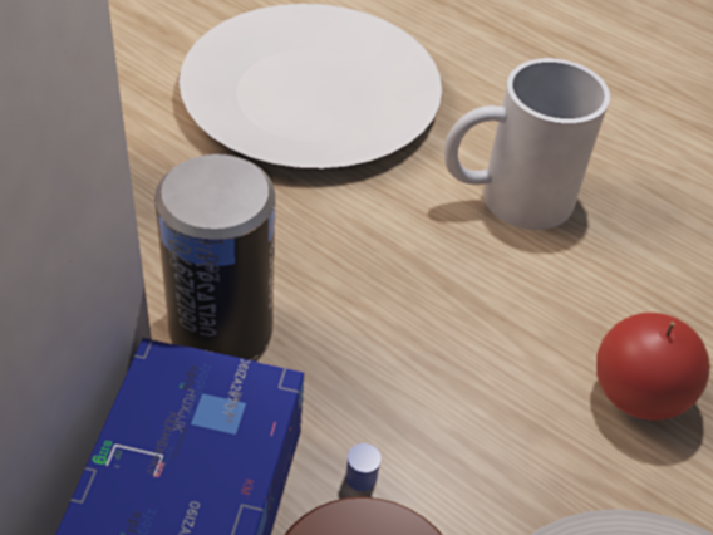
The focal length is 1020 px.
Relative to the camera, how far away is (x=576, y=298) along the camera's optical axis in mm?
683

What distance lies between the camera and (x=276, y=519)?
1.825 ft

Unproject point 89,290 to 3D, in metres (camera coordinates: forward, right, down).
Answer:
(0.484, -0.128, 0.011)

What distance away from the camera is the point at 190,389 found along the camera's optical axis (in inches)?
21.13

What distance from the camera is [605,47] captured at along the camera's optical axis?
0.88 m

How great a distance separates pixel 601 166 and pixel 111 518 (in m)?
0.46

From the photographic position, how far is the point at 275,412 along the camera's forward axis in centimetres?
53.1

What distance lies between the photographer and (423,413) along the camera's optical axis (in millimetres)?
611

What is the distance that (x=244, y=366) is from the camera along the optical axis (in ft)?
1.80

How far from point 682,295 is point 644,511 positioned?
183mm

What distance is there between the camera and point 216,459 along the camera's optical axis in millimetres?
509

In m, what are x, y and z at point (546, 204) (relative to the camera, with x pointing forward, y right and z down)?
(0.706, 0.130, -0.043)

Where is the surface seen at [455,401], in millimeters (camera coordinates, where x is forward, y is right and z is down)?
(619, 60, 81)

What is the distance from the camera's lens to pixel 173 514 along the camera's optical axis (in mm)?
487
